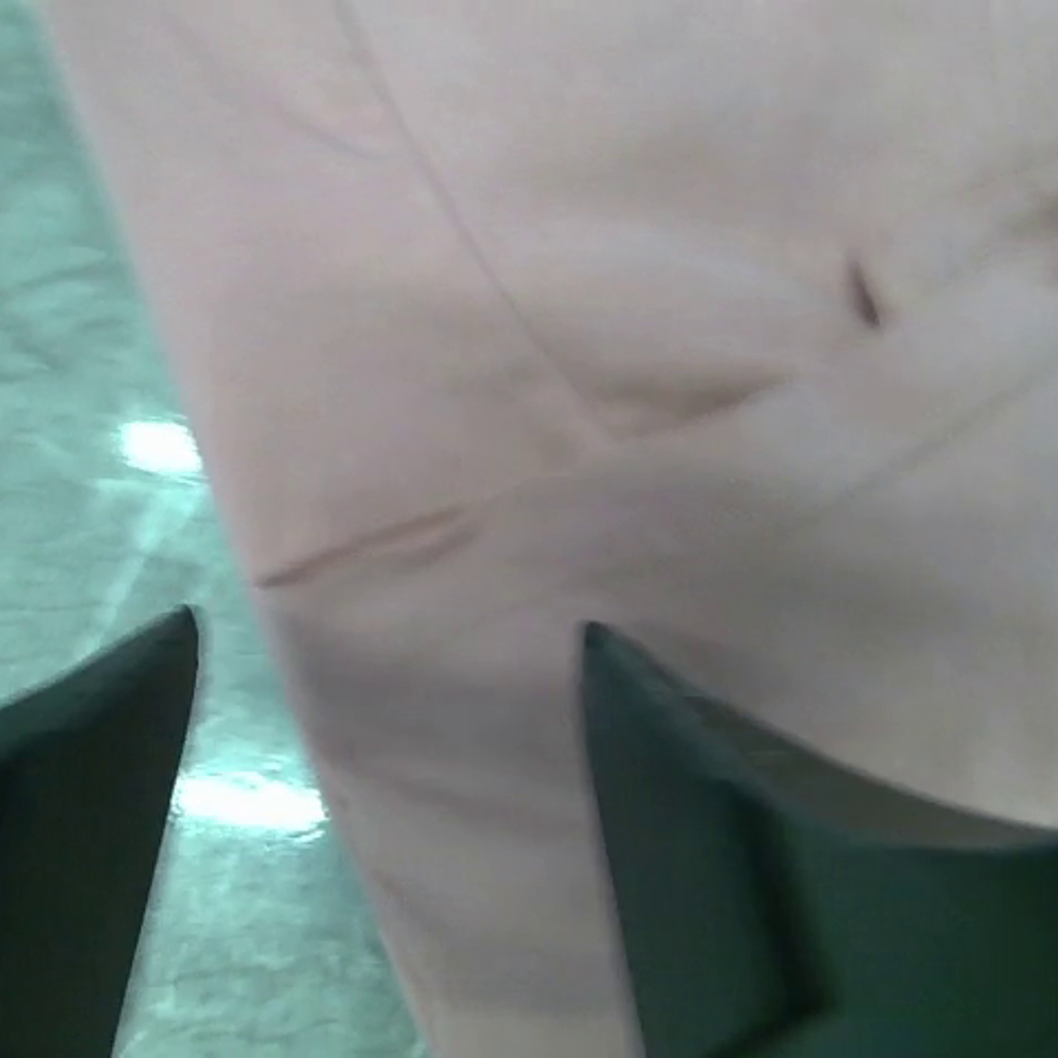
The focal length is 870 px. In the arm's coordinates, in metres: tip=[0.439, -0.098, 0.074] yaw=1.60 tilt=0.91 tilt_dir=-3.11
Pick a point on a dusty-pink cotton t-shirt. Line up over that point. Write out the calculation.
Dusty-pink cotton t-shirt: at (710, 331)
Spot straight below the gripper: (400, 616)
Gap right in the image ~ 0.074 m
Gap up in the image ~ 0.069 m
Image right, in the arm's axes = (cos(yaw), sin(yaw)) = (cos(1.60), sin(1.60)) = (-0.029, 1.000)
Image up, in the arm's axes = (-sin(yaw), cos(yaw)) = (-1.000, -0.029)
Move = gap right * image right + gap up * image up = 0.074 * (-0.029, 1.000) + 0.069 * (-1.000, -0.029) = (-0.071, 0.072) m
Target = tip + move = (0.439, -0.098) + (-0.071, 0.072) = (0.368, -0.026) m
Length of the move = sqrt((-0.071)**2 + 0.072**2) = 0.101 m
Lined up before the move (within 0.02 m)? 0.101 >= 0.02, so no
